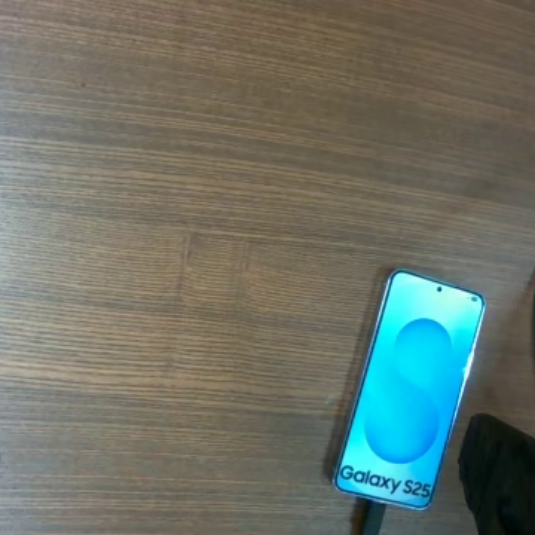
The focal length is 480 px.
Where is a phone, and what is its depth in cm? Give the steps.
Location: (419, 357)
Endpoints: (380, 502), (440, 281)
Size in the image = sqrt((440 - 380)^2 + (502 - 281)^2) = 229 px
Actual size ≈ 14.7 cm
Distance from the camera = focal length * actual size / size in the image = 480 * 14.7 / 229 = 30.8 cm
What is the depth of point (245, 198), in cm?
29.9
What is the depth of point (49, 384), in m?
0.279
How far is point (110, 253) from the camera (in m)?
0.285
